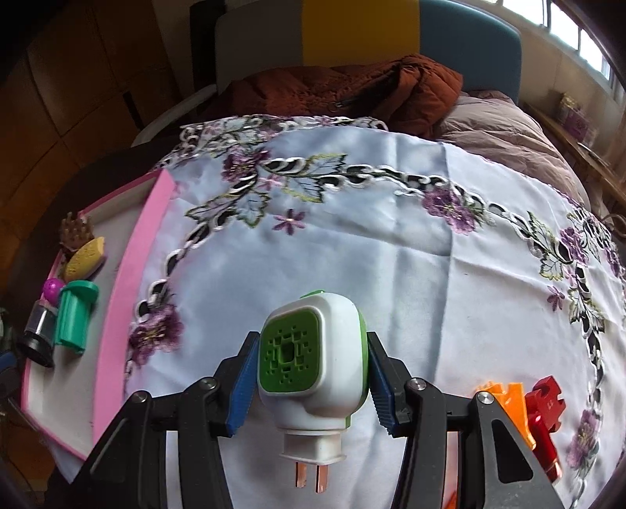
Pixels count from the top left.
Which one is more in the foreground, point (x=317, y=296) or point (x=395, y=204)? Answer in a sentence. Pretty sure it's point (x=317, y=296).
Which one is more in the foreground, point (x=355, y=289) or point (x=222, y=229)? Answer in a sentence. Pretty sure it's point (x=355, y=289).
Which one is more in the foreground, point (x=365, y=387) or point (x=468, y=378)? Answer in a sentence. Pretty sure it's point (x=365, y=387).
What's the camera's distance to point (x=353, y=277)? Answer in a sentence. It's roughly 168 millimeters from the lens.
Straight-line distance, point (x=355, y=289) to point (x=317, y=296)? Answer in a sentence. It comes to 65 millimeters.
